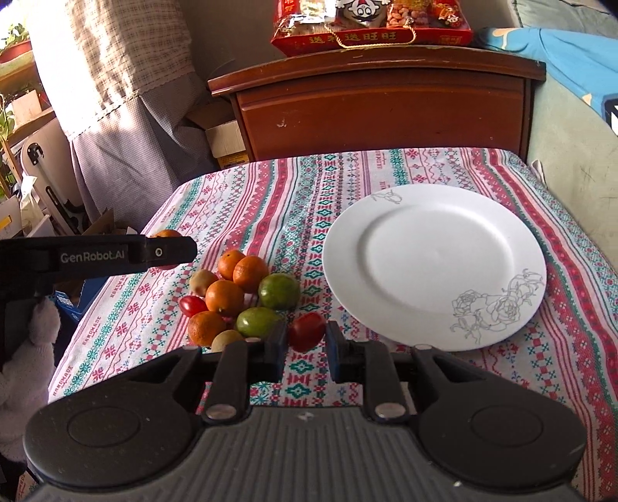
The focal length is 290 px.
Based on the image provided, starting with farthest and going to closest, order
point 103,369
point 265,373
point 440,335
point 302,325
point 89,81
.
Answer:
point 89,81, point 103,369, point 440,335, point 302,325, point 265,373

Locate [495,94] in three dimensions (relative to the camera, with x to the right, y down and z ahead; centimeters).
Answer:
(26.2, -22.9, 28.3)

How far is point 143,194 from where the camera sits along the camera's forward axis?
56.7cm

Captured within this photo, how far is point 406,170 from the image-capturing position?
348 mm

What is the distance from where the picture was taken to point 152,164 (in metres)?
0.521

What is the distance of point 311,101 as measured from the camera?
361 millimetres

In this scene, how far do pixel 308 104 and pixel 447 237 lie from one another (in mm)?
265

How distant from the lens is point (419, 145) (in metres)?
0.370

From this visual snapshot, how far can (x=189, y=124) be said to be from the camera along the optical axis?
0.550 meters

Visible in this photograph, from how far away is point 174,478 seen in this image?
0.035m

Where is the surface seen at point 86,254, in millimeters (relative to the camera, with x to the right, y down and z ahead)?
(-90, -3, 94)

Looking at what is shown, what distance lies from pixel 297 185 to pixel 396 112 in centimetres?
17.4

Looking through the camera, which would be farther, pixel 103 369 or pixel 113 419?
pixel 103 369

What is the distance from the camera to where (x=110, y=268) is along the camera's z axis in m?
0.105

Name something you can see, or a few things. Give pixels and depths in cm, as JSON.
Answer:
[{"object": "white plate", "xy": [435, 267], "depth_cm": 22.6}, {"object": "red tomato", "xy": [307, 331], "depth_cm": 13.6}]

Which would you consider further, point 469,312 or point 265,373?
point 469,312

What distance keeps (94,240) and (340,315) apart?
170 mm

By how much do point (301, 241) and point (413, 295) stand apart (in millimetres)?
124
